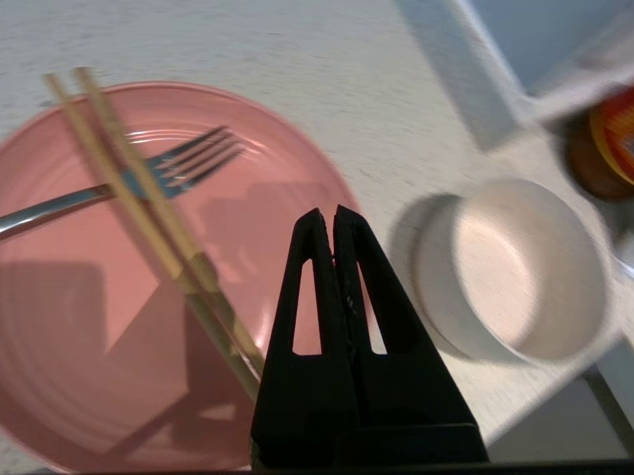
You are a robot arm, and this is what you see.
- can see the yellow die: no
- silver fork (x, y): (10, 221)
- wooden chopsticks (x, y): (152, 191)
